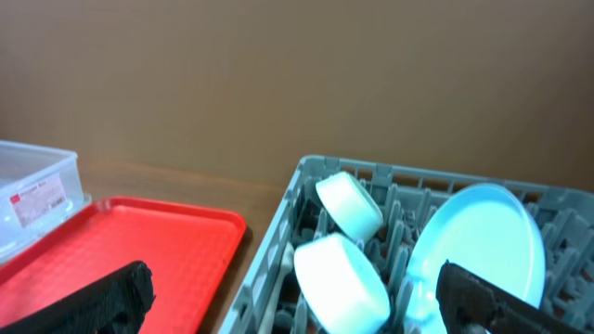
[request] Lateral shift needed to align the end effector with the cup seen at (x=351, y=207), in inches? Answer in JSON. Positive means right.
[reply] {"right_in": 3.0}
[request] Lateral shift needed to align the end effector with the light-blue plate seen at (x=481, y=233), in inches? Answer in JSON. Positive means right.
[reply] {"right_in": 7.8}
[request] Report the distance the light-blue plate seen at (x=481, y=233) lies ahead of the fingertips along the gripper's heading. Measure in inches. Answer in JSON.
[reply] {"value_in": 7.4}
